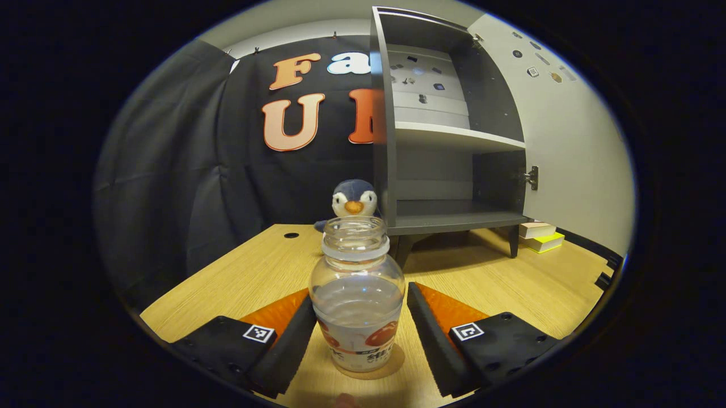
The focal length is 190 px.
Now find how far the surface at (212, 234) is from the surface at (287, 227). Roughly 40.8 centimeters.
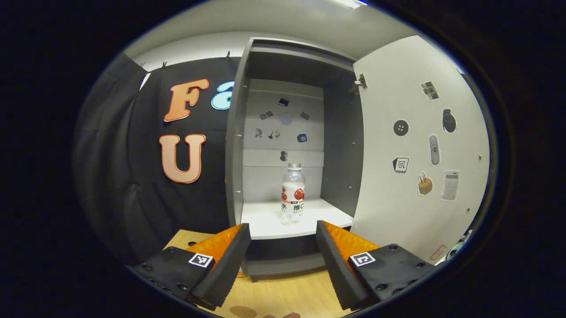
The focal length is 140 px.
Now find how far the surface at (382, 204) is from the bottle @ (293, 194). Roughly 24.8 centimeters.
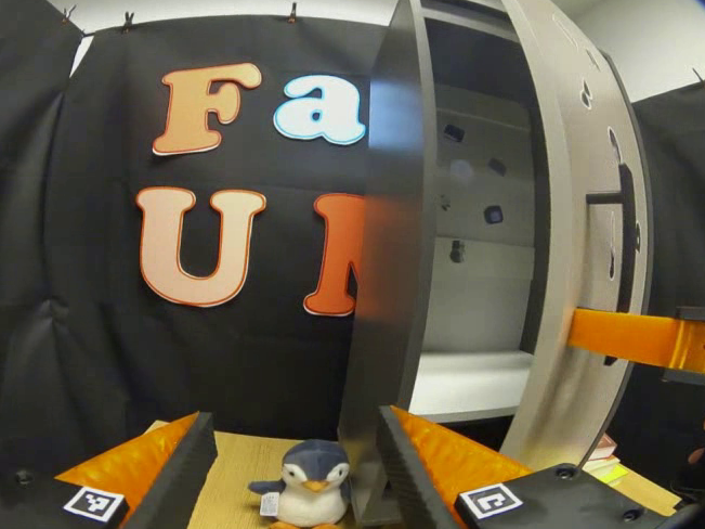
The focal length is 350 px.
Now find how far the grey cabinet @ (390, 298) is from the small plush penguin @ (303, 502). Roughly 39.5 centimeters.
